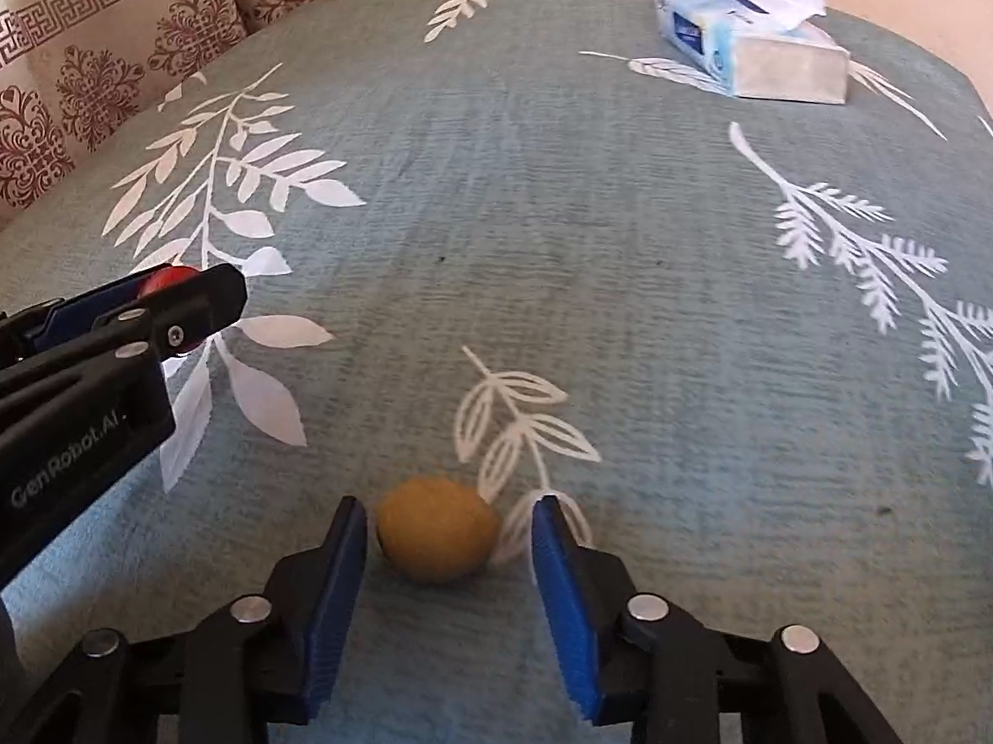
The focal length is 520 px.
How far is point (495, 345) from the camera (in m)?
0.16
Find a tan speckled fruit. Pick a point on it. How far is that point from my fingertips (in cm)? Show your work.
Where the fingertips would meet: pixel (447, 526), depth ≈ 12.9 cm
Tan speckled fruit: pixel (433, 523), depth ≈ 11.2 cm
Ahead = object depth − fingertip depth = 11.2 − 12.9 = -1.7 cm
Right of the fingertips ≈ -0.3 cm
Down from the fingertips ≈ -0.5 cm
Total distance = √(ahead² + right² + down²) = √((-1.7)² + (-0.3)² + (-0.5)²) = 1.8 cm
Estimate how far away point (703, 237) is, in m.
0.17
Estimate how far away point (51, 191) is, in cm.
31.2
